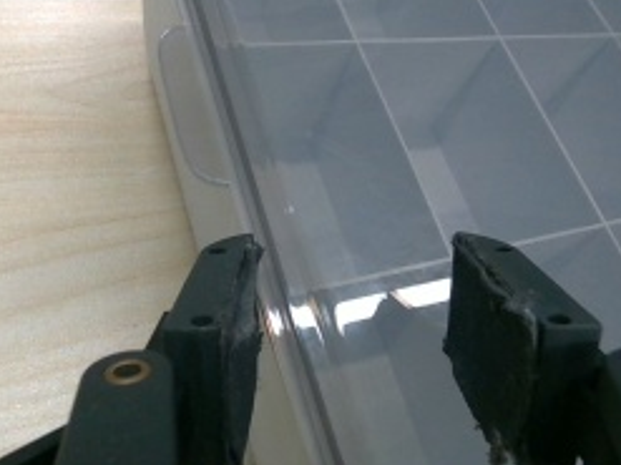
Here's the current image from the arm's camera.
- Please determine how far apart the spot at x=167, y=257 and the spot at x=174, y=169 are. I need it in m.
= 0.034
- Given 0.3 meters, is the spot at x=18, y=54 nearer the camera than that? Yes or no?
= Yes
- How far away from the viewer does the spot at x=157, y=224 sit, in m?
= 0.192
- i need the depth for the spot at x=167, y=257
I need it in m.
= 0.188
- In the actual world, the spot at x=28, y=91 is how far from the spot at x=18, y=54, in m?
= 0.018
